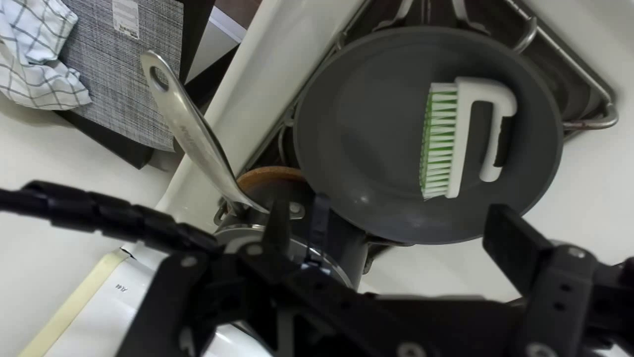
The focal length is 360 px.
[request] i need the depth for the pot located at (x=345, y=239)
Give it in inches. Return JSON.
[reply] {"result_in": 14.6}
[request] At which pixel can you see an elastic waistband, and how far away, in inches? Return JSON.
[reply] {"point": null, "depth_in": null}
